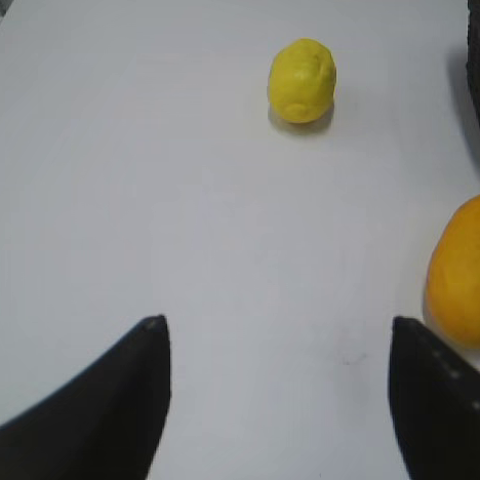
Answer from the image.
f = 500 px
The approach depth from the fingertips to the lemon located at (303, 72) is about 29 cm.
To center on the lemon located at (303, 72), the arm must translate right.
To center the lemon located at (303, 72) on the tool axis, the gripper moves 2 cm to the right and 4 cm up.
